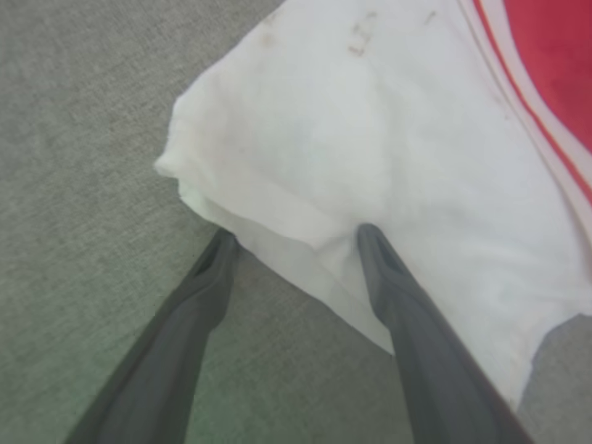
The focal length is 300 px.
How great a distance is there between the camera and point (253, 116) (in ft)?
0.297

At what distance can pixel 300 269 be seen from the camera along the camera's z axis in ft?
0.301

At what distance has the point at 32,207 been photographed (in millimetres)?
89

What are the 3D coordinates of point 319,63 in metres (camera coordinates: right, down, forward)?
(0.007, -0.049, 0.091)

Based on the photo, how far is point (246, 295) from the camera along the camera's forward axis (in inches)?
3.60

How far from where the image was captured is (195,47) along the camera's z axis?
9.2cm

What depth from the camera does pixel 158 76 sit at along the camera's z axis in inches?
3.59

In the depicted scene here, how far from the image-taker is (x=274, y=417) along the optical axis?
92 mm

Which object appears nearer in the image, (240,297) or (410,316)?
(410,316)

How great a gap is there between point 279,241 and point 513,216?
78mm

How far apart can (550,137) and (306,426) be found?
0.124 meters

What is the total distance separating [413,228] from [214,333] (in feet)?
0.230

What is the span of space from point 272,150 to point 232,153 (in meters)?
0.012

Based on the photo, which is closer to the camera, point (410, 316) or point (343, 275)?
point (410, 316)

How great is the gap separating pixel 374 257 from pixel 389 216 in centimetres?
1.9

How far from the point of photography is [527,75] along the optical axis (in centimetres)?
9.5

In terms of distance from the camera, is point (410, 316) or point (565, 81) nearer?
point (410, 316)

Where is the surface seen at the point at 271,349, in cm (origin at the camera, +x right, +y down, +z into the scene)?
(-0.8, 3.8, 9.2)

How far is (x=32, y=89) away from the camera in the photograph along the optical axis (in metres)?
0.090

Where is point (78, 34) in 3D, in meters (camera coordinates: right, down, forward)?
(-0.068, -0.058, 0.091)

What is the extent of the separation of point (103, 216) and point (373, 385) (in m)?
0.097
